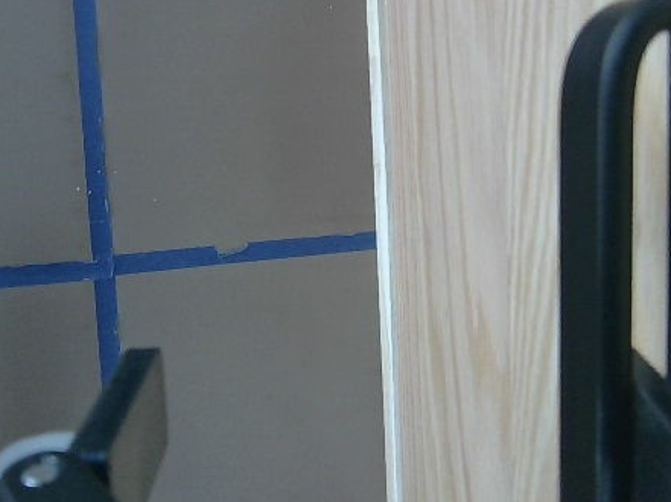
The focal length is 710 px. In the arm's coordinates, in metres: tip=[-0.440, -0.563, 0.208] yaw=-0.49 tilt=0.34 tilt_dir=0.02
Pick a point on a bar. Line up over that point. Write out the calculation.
Bar: pixel (603, 291)
Where the gripper would land: (238, 259)
Offset right in the picture ≈ 0.028 m
Offset up in the picture ≈ 0.023 m, ignoring height (the point only appears below the landing spot because of the viewpoint)
Picture right, in the arm's axes = (cos(yaw), sin(yaw)) = (cos(-0.49), sin(-0.49)) = (0.882, -0.471)
Picture up, in the arm's axes = (-sin(yaw), cos(yaw)) = (0.471, 0.882)
Move = offset right × picture right + offset up × picture up = 0.028 × (0.882, -0.471) + 0.023 × (0.471, 0.882) = (0.036, 0.007) m
New position = tip + move = (-0.440, -0.563) + (0.036, 0.007) = (-0.404, -0.556) m
Length of the move = √(0.036² + 0.007²) = 0.037 m
Already lined up (within 0.02 m)? 0.037 ≥ 0.02, so no
